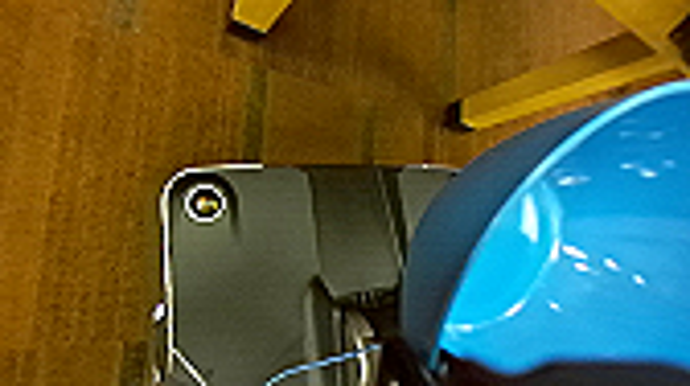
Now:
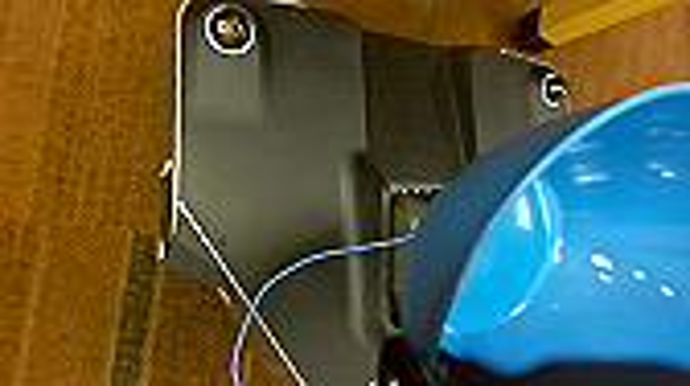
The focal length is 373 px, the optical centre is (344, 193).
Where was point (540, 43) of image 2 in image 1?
[463, 128]
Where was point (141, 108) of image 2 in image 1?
[125, 234]
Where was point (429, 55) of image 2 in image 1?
[367, 173]
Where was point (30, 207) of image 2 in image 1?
[30, 336]
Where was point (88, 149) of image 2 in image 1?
[79, 277]
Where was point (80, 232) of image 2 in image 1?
[74, 351]
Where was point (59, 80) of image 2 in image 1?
[52, 222]
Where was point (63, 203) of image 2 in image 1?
[59, 327]
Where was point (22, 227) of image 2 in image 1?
[23, 355]
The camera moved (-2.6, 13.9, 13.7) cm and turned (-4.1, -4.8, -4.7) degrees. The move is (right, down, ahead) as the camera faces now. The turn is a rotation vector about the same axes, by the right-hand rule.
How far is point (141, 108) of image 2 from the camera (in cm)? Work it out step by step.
Same point in image 1: (125, 234)
Lens distortion: small
Corrected for the turn = (125, 234) rotated by (4.1, 4.8, 4.7) degrees = (164, 190)
Shift in y = 190 - 108 = 82 px
Pixels from centre = 190 - 193 = -3 px
Depth = (focal length * move down - pixels from centre * move ahead) / shift = (373 * 13.9 - (-3) * 13.7) / 82 = (5184.7 - (-41.1)) / 82 = 5225.8 / 82 = 63.7 cm
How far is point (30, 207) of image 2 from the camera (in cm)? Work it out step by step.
Same point in image 1: (30, 336)
Lens distortion: small
Corrected for the turn = (30, 336) rotated by (4.1, 4.8, 4.7) degrees = (77, 276)
Shift in y = 276 - 207 = 69 px
Pixels from centre = 276 - 193 = 83 px
Depth = (focal length * move down - pixels from centre * move ahead) / shift = (373 * 13.9 - 83 * 13.7) / 69 = (5184.7 - 1137.1) / 69 = 4047.6 / 69 = 58.7 cm
